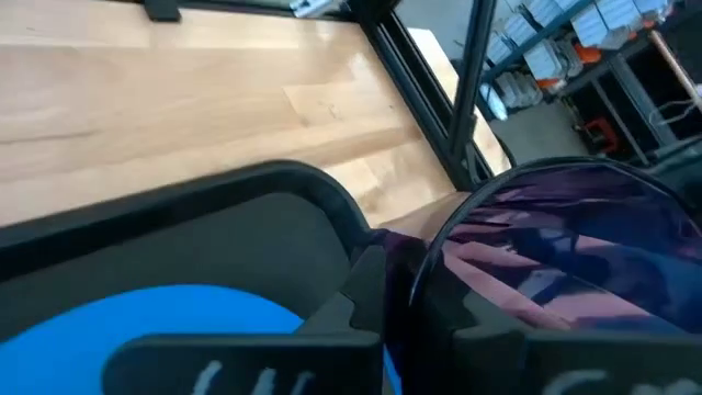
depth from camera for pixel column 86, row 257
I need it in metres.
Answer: About 0.200 metres.
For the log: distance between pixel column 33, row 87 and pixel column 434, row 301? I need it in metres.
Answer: Roughly 0.277 metres in a straight line.
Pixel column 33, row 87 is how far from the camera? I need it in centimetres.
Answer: Looks like 22.0 centimetres.
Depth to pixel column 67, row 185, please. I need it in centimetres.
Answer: Roughly 20.9 centimetres from the viewpoint.
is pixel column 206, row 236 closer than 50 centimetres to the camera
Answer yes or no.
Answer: Yes
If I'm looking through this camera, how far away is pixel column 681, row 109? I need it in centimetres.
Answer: It's 273.0 centimetres away.
